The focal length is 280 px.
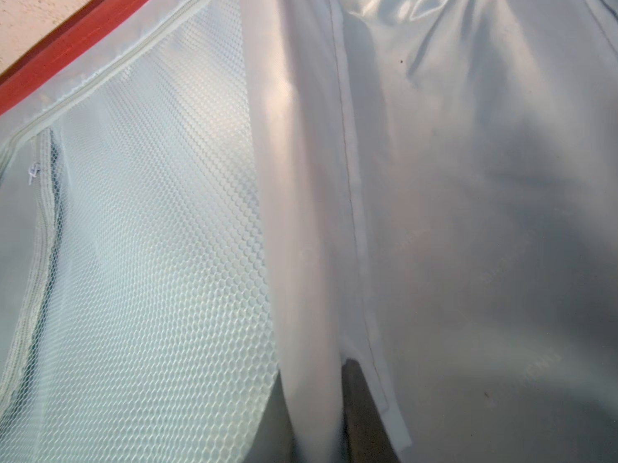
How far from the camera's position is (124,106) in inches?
6.43

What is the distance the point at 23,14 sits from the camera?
40.3 cm

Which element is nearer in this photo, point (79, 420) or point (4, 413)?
point (79, 420)

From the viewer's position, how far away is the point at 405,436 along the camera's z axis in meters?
0.14

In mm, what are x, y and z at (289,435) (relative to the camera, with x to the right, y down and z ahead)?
(-5, 47, 70)

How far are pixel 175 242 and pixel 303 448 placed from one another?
0.299 ft

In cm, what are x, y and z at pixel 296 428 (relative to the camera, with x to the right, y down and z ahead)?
(-0.3, 4.7, 7.3)

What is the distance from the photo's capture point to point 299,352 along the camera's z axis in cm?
7.6

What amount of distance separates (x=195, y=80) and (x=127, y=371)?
12.9 centimetres

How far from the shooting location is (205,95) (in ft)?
0.45

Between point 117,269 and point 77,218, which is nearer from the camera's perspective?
point 117,269

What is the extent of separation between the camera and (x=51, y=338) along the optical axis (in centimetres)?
14.9

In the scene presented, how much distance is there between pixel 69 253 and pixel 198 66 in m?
0.12

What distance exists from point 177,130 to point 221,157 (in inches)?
1.34

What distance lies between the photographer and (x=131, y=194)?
14.5 cm

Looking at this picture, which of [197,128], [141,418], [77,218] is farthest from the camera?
[77,218]

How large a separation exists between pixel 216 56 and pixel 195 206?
7.3cm

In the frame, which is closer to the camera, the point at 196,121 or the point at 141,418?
the point at 141,418

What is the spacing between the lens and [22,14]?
403mm

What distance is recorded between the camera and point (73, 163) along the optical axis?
175 millimetres

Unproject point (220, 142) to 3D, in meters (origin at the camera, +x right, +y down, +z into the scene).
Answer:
(-0.040, -0.038, 0.127)

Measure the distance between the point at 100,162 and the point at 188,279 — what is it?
98mm

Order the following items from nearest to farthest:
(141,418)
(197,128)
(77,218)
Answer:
(141,418), (197,128), (77,218)
